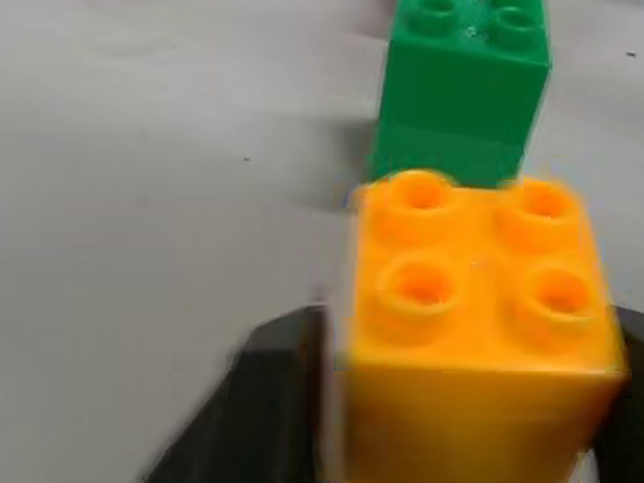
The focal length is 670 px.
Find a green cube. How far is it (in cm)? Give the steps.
Location: (468, 51)
Opposite edges: (387, 65), (543, 87)
Size in pixels = sqrt((543 - 387)^2 + (87 - 65)^2) = 158 px
Actual size ≈ 2.9 cm
Distance from the camera = focal length * actual size / size in pixels = 670 * 2.9 / 158 = 12.3 cm
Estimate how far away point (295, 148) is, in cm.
15.7
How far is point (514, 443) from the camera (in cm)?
8.5
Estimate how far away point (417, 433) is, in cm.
8.4
